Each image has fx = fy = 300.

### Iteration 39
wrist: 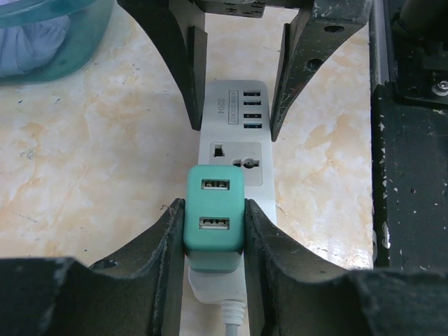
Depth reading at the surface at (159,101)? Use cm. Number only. 26.6

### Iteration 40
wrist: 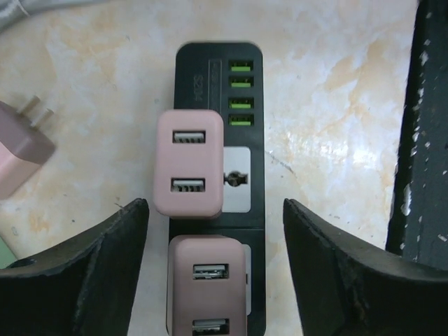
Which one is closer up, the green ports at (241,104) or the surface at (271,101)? green ports at (241,104)
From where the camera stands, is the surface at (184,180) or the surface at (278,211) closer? surface at (184,180)
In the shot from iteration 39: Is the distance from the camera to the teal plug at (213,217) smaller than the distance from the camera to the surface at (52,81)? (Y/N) Y

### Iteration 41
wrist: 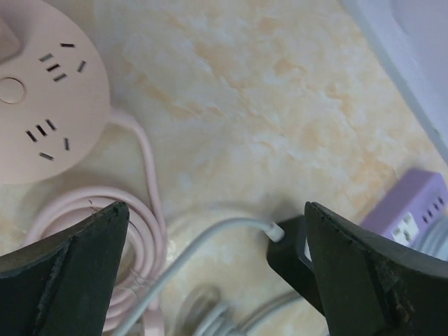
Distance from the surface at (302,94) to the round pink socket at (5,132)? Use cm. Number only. 23.7
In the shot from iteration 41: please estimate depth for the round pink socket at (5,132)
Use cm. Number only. 17.0
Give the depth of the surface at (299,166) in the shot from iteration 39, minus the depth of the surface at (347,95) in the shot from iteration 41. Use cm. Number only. -7.6
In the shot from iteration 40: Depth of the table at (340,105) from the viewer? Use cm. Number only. 19.5
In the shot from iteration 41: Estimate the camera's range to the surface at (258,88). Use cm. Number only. 26.6
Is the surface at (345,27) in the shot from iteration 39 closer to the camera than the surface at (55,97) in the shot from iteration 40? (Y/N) Y
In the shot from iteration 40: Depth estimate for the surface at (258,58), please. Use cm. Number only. 16.6
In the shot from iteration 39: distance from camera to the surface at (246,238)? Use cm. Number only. 10.2
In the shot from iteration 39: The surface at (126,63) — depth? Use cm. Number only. 29.1
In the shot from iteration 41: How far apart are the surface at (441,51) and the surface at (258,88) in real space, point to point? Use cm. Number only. 20.5
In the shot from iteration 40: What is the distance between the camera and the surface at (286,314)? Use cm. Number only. 17.3
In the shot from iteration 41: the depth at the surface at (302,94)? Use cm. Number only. 28.6
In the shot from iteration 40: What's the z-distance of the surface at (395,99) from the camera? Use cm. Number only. 19.7
